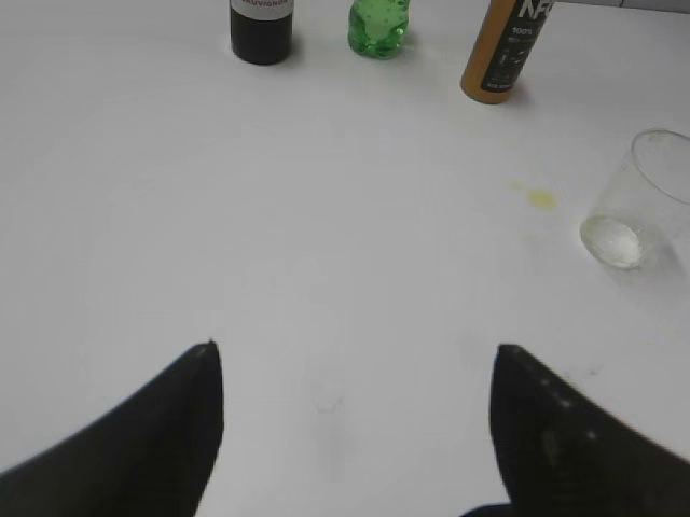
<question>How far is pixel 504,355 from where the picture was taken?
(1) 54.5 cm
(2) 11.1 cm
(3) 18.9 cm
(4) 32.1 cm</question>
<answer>2</answer>
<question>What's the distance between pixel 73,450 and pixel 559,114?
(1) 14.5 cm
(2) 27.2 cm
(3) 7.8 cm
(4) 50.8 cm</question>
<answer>4</answer>
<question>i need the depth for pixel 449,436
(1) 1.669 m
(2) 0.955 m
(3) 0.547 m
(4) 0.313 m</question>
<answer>4</answer>
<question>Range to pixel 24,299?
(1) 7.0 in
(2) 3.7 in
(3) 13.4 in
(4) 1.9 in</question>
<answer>3</answer>
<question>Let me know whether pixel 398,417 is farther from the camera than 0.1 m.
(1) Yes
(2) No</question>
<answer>1</answer>
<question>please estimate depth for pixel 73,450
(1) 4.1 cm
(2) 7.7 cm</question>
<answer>2</answer>
